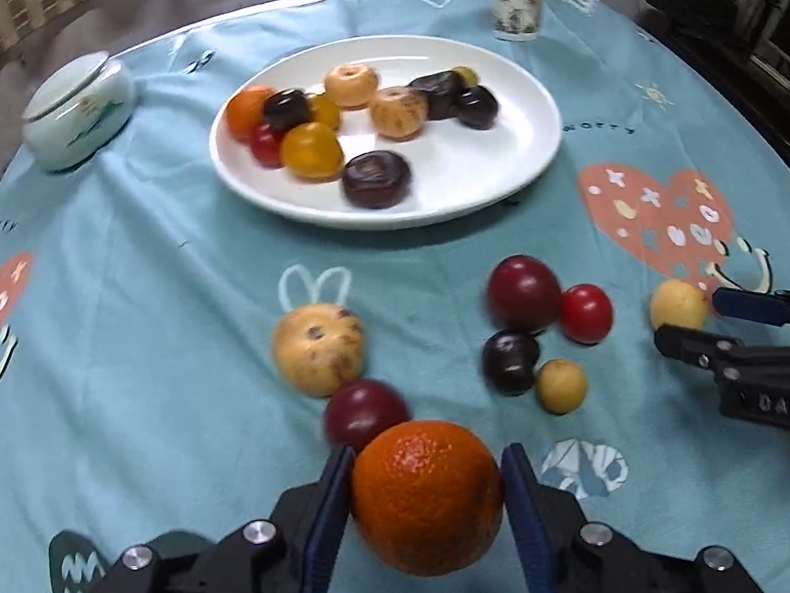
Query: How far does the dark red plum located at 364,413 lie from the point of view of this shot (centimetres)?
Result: 16.8
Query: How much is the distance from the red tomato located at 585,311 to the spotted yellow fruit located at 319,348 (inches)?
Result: 5.2
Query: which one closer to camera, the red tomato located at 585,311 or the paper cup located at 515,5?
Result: red tomato
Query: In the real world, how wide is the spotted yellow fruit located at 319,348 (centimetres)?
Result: 4.4
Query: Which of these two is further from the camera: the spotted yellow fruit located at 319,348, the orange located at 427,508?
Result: spotted yellow fruit
